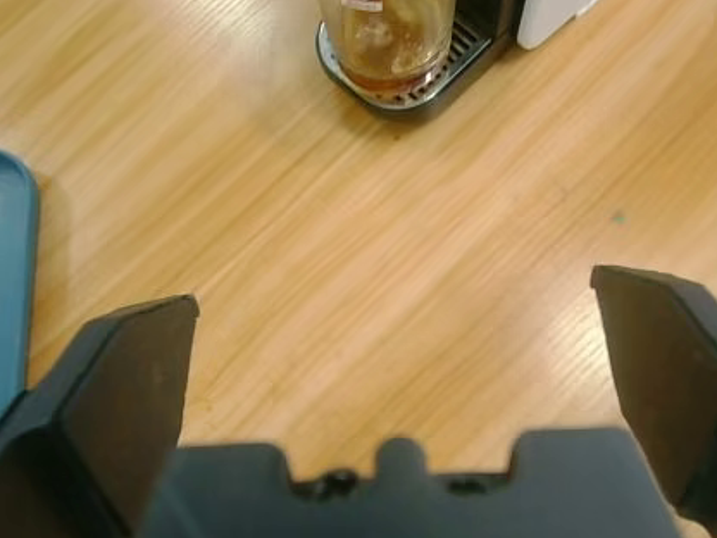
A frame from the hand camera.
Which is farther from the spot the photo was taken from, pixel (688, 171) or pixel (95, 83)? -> pixel (95, 83)
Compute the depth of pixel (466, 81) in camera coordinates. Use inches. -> approx. 12.1 in
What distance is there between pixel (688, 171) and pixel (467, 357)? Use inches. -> approx. 6.5 in
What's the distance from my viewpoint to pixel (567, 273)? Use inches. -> approx. 10.9 in
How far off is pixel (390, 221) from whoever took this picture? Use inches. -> approx. 11.7 in
